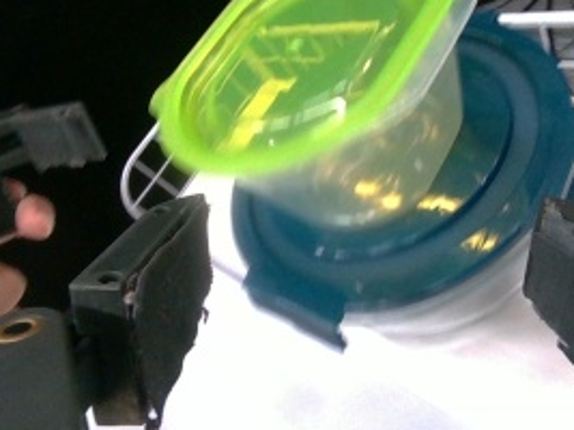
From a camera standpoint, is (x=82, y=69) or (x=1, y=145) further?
(x=82, y=69)

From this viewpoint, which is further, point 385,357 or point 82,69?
point 82,69

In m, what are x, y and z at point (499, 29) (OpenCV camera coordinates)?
(0.089, -0.078, 0.188)

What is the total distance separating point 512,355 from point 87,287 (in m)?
0.361

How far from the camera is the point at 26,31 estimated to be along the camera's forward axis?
99.8 centimetres

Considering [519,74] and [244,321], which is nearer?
[519,74]

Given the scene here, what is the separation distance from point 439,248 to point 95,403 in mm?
114

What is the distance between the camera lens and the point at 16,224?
0.219 m

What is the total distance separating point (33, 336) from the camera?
6.6 cm

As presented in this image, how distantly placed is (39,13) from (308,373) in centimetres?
95.7

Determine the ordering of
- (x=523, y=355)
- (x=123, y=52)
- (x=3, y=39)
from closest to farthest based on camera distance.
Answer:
(x=523, y=355) < (x=3, y=39) < (x=123, y=52)

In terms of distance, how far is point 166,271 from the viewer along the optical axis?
0.079 meters

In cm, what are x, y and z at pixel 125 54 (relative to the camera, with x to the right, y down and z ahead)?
(-38.2, -38.3, 113.5)

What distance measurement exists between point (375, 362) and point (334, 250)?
273mm

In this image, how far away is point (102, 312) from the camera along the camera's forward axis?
0.228 ft

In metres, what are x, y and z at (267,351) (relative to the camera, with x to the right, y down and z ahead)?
(-0.019, 0.145, 0.503)

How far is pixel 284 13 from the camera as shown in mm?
178

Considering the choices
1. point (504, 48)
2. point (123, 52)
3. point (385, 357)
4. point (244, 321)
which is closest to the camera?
point (504, 48)

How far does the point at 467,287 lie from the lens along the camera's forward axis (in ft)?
0.489

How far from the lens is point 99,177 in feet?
3.388

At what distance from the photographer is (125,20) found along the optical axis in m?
1.118

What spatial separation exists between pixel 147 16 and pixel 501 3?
3.930 ft
